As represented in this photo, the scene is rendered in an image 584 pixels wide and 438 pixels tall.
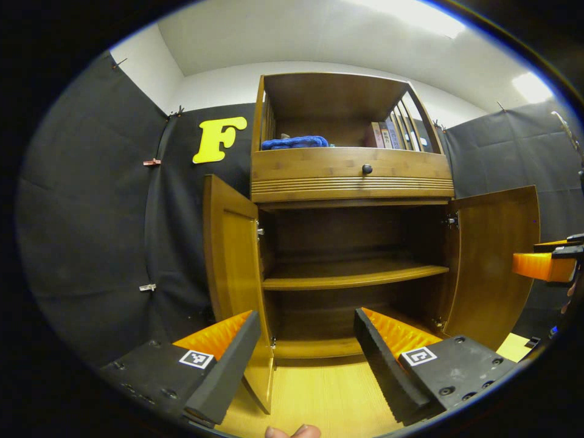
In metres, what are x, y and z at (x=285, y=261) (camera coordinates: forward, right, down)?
(0.804, -0.028, 0.206)

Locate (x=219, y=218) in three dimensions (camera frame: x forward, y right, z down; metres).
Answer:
(0.209, -0.081, -0.001)

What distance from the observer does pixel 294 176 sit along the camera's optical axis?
1.532ft

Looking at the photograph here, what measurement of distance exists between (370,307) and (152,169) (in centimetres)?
138.2

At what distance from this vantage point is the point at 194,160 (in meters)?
0.91

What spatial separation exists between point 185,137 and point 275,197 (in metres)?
0.89

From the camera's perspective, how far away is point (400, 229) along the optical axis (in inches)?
29.98

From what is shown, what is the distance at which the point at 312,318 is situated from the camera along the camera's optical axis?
2.481ft

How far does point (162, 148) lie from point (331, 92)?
3.161 feet

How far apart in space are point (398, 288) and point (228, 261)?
33.99 inches

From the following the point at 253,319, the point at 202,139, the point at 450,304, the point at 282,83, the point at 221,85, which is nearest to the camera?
the point at 253,319

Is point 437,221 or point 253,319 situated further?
point 437,221

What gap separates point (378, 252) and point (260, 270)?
538 mm

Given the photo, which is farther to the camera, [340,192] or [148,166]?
[148,166]

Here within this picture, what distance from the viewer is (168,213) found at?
87.8 cm

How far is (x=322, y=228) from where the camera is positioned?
798 millimetres

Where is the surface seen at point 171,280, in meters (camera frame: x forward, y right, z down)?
(0.850, -0.647, 0.364)

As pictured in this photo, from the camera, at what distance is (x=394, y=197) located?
44.5 centimetres

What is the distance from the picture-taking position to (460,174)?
37.70 inches

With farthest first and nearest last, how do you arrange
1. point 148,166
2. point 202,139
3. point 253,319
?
point 202,139, point 148,166, point 253,319

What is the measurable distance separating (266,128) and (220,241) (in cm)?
60.8

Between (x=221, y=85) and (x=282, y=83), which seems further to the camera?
(x=221, y=85)

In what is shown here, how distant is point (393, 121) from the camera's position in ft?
2.46
